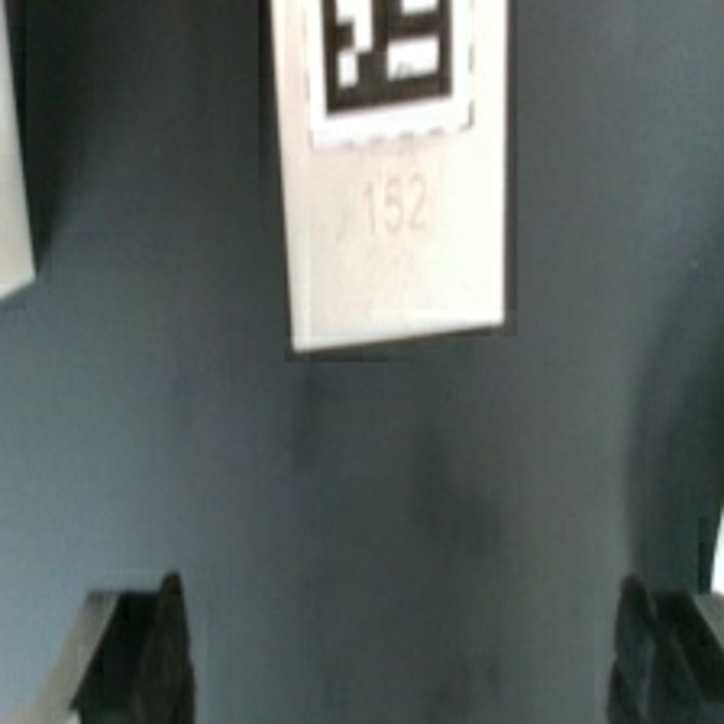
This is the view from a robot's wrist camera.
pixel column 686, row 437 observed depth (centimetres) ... 12.5
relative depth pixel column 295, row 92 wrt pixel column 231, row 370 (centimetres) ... -4.3
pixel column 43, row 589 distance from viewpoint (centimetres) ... 12.7
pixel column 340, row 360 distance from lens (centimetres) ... 12.0
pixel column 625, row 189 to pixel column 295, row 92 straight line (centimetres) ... 7.8
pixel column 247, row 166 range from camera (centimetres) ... 11.3
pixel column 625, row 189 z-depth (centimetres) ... 11.5
